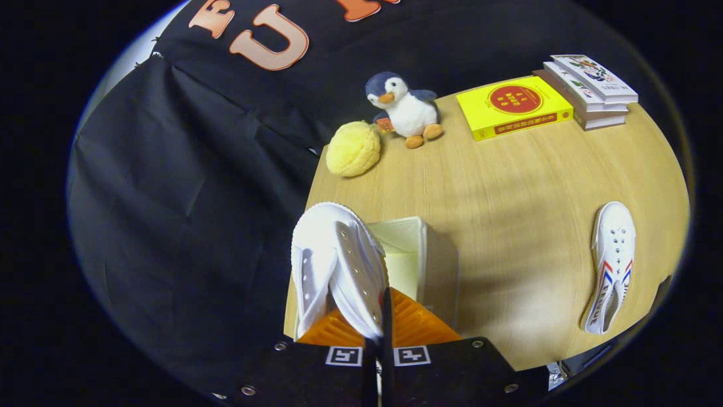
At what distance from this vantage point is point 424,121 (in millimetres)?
460

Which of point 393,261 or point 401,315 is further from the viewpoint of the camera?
point 393,261

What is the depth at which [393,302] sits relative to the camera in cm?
11.8

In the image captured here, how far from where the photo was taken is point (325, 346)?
69 mm

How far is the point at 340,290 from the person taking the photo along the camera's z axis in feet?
0.365

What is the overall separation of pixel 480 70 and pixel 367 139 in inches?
16.68

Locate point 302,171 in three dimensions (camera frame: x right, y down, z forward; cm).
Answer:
(-29.9, -18.1, 105.2)

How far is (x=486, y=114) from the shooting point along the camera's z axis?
38.4 centimetres

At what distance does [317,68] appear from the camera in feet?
1.955

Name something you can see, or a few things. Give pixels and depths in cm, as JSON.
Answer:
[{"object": "yellow book", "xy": [514, 106], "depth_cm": 34.3}, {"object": "plush penguin", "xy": [405, 110], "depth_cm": 45.1}, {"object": "open storage box", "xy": [410, 252], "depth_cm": 36.1}, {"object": "yellow fluffy ball", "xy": [353, 148], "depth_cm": 51.8}]

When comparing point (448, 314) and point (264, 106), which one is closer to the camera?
point (448, 314)

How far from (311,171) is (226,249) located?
1.969 feet

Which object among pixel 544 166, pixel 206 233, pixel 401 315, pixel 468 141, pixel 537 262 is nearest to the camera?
pixel 401 315

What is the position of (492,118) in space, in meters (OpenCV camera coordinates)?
(0.279, -0.211, 0.369)

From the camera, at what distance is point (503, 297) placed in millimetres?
249

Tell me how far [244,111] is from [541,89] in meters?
1.073

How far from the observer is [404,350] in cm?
6.5

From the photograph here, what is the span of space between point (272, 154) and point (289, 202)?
28.1 cm
